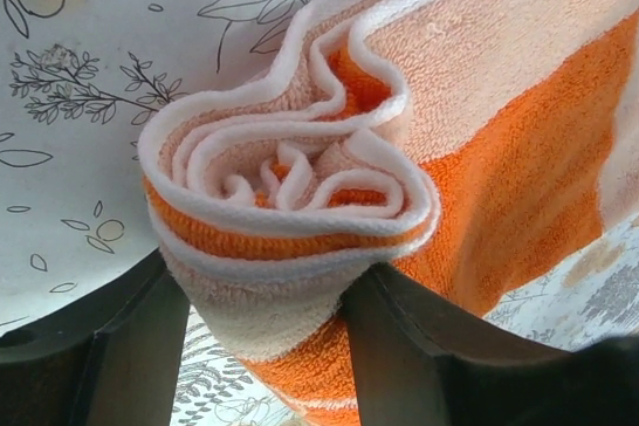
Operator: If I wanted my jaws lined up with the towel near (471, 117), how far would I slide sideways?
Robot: 2.4 in right.
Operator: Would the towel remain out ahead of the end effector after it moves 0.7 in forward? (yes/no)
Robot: Yes.
